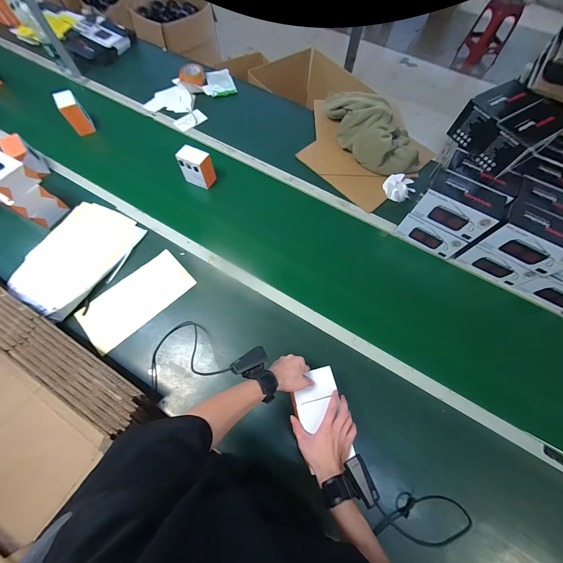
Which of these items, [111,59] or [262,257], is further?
[111,59]

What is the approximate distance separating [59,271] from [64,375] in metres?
0.33

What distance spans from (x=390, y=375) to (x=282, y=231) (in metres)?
0.56

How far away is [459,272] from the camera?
81.6 centimetres

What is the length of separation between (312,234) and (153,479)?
2.407ft

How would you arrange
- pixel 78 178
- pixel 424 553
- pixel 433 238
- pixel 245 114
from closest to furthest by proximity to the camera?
pixel 424 553
pixel 433 238
pixel 78 178
pixel 245 114

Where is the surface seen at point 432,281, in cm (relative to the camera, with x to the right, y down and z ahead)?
(57.5, -0.2, 90.3)

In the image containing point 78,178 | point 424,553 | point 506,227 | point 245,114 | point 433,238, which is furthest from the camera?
point 245,114

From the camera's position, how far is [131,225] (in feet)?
2.62

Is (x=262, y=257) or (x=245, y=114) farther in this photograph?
(x=245, y=114)

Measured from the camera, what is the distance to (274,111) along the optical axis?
41.02 inches

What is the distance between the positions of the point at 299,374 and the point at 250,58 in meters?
2.09

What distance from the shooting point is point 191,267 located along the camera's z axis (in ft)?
2.48

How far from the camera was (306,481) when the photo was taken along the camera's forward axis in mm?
500

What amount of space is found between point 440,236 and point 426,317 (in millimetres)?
425

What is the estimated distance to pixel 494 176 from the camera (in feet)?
2.21

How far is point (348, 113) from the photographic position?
2.946 feet

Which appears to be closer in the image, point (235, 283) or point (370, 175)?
point (235, 283)

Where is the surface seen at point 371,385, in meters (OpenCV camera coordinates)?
(0.241, 0.278, 0.637)

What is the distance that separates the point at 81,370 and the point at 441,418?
886mm

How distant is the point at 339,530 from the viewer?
0.38m

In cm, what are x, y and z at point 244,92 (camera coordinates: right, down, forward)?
(-17.1, -86.5, 108.5)

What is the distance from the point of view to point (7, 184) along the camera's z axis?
2.136 ft
